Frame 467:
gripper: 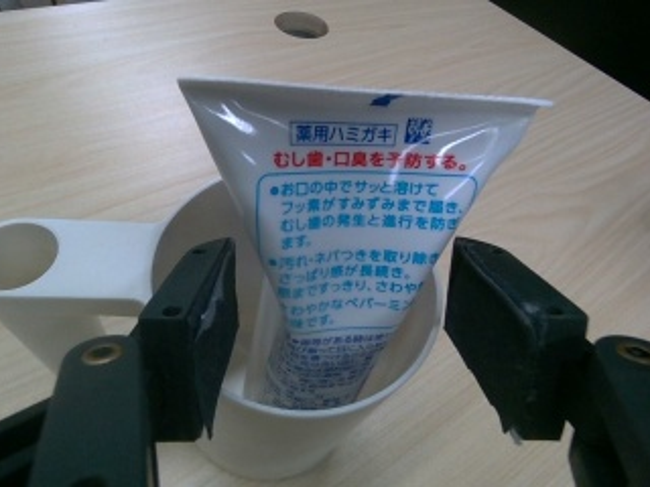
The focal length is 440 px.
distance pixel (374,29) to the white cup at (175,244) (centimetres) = 37
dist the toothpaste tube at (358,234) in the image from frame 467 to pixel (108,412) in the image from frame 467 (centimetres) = 5
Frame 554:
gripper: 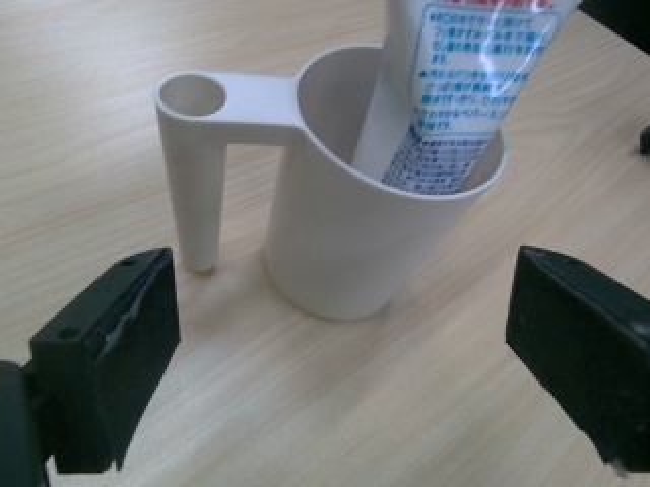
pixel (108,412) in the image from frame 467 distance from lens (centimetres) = 5
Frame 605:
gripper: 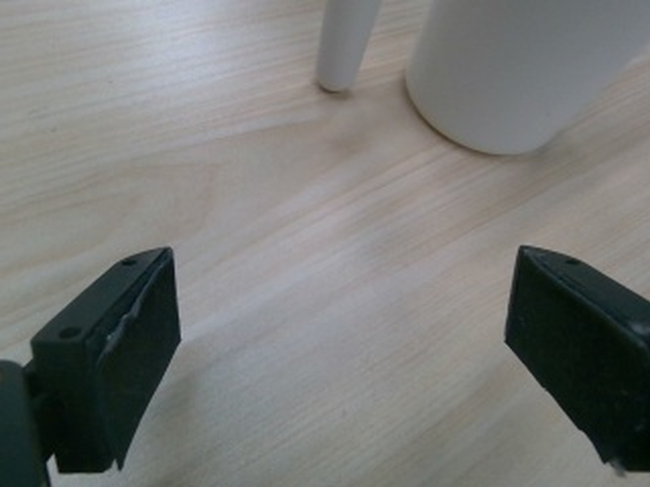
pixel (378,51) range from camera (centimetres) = 20
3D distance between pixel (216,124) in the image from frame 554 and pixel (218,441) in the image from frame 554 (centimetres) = 12
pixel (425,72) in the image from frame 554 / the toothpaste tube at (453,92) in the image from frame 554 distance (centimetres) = 1
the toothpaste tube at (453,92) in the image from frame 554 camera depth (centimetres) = 12
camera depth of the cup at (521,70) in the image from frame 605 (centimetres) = 15
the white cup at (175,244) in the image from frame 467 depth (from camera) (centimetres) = 12
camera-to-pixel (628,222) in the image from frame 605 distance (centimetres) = 19
